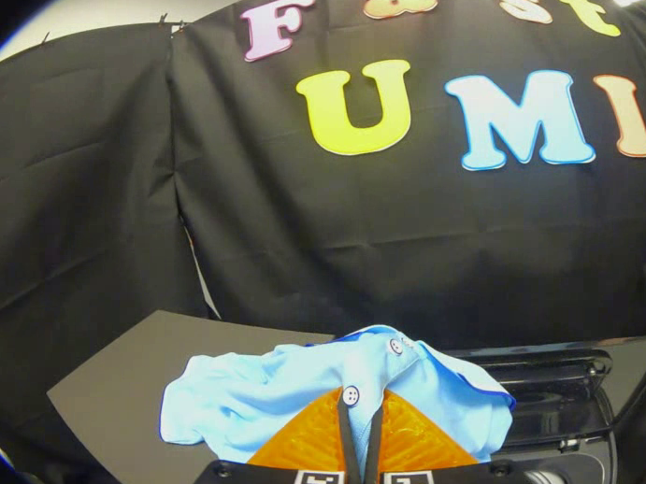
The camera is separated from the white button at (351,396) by 11.4 cm.
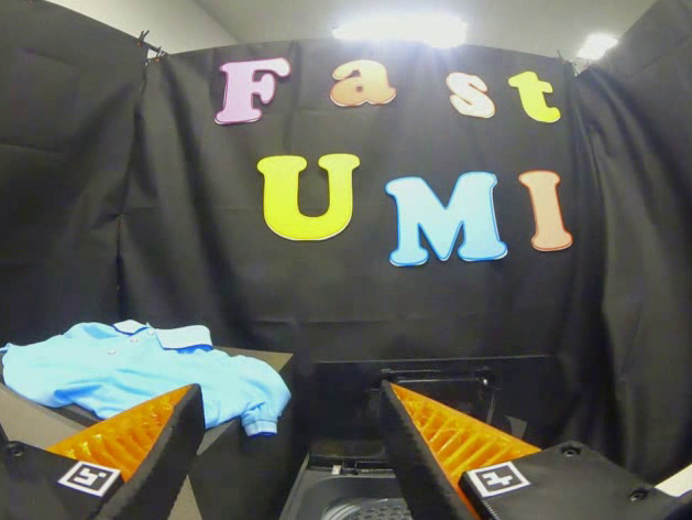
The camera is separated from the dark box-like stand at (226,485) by 26.5 cm.
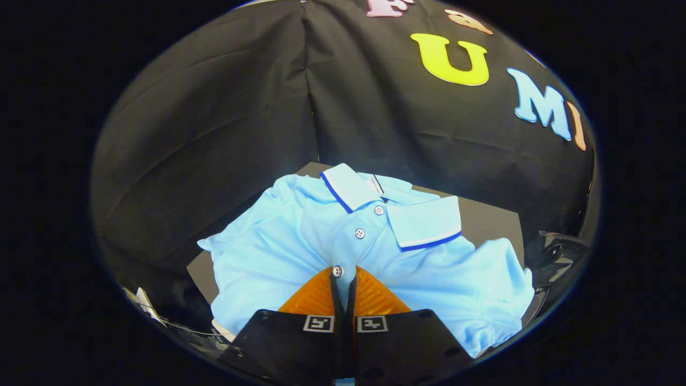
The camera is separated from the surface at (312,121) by 74.0 cm.
